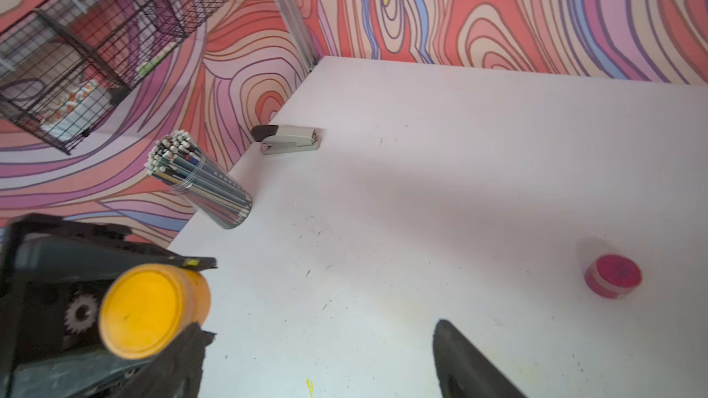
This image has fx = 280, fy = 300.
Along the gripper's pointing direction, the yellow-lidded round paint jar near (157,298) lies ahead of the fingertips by 1.6 cm.
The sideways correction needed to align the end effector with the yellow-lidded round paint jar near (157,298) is 6.6 cm left.
